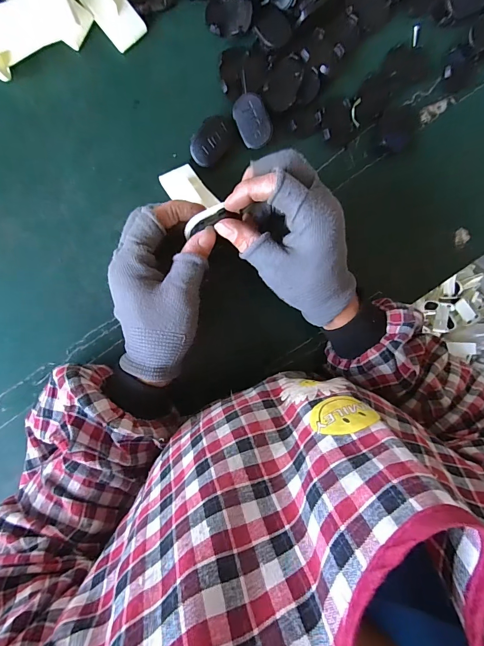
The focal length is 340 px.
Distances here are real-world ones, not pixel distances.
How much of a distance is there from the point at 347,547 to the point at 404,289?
11.04 inches

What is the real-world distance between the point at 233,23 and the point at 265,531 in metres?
0.380

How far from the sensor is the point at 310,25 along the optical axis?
30.2 cm

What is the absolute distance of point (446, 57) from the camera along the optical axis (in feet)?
1.083

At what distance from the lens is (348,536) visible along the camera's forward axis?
13.2cm

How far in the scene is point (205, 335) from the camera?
0.579 metres

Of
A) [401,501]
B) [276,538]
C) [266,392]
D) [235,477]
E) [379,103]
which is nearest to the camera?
[401,501]

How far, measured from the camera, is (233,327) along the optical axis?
1.941ft

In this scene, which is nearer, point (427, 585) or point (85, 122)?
point (427, 585)

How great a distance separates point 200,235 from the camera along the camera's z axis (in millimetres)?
258

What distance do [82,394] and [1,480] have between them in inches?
6.34

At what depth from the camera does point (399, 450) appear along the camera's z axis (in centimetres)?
15.3

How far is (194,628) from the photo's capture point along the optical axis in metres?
0.127

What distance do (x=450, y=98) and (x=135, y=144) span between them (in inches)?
12.23

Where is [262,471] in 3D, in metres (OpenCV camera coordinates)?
(0.012, 0.083, 0.193)

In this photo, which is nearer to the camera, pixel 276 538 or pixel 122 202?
pixel 276 538

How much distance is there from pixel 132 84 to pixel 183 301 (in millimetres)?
207

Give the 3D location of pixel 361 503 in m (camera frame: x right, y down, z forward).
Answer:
(0.048, 0.072, 0.138)

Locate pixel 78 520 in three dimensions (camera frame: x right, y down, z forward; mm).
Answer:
(-124, 150, 261)

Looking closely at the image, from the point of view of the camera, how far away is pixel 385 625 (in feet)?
0.440

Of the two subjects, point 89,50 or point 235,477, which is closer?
point 235,477

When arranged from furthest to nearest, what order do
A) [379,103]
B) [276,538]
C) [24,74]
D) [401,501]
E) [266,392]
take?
[379,103] > [24,74] > [266,392] > [276,538] > [401,501]

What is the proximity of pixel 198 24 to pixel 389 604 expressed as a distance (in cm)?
41.5
